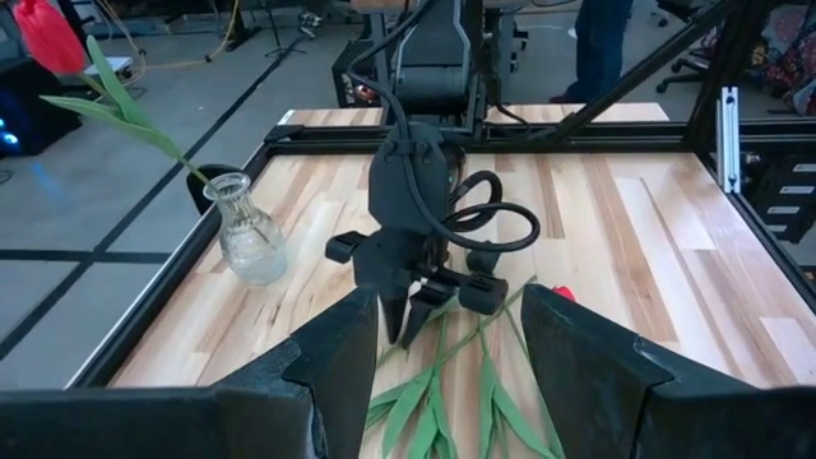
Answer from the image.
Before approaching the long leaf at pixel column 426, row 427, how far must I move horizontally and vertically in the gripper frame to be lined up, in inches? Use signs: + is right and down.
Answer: 0.1, 8.8
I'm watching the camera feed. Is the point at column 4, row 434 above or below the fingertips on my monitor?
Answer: below
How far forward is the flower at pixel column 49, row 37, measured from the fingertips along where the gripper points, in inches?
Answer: 8.2
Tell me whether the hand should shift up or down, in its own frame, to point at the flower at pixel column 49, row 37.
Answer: up
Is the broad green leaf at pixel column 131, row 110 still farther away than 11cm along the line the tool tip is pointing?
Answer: yes
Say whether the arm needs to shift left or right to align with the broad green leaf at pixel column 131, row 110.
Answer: left
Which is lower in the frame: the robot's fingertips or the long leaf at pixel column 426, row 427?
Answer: the long leaf at pixel column 426, row 427
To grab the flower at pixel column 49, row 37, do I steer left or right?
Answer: left
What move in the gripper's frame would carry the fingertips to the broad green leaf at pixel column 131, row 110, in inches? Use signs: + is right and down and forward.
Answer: -9.6, -1.4, 10.1
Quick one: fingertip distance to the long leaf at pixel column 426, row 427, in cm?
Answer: 28.8
